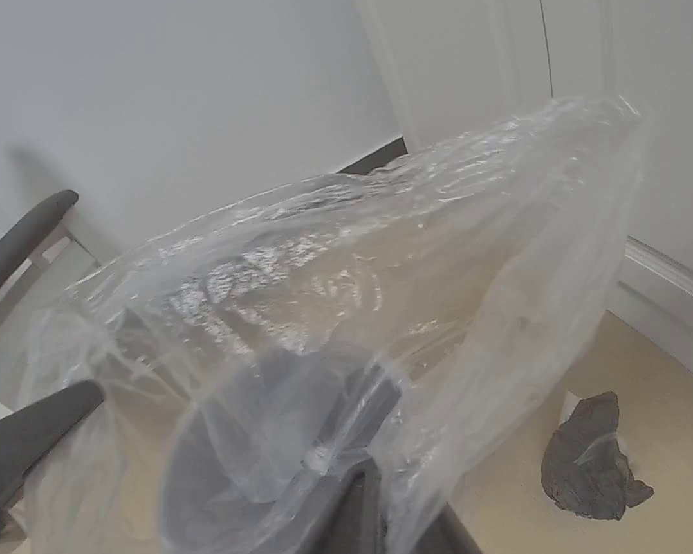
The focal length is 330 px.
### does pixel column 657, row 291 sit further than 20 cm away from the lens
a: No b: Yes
b

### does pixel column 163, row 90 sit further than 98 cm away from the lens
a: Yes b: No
b

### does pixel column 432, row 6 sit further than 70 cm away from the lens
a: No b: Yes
a

